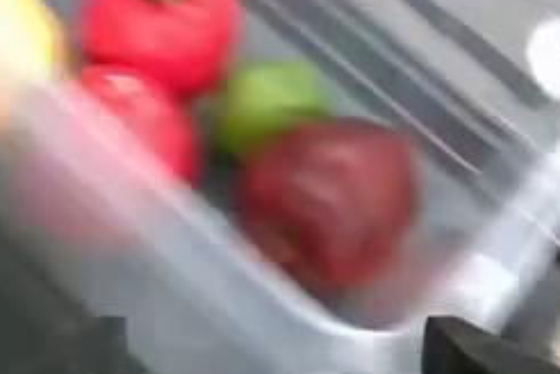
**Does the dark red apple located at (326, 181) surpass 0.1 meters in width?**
no

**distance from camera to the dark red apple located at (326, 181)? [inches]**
Roughly 10.8 inches from the viewpoint.

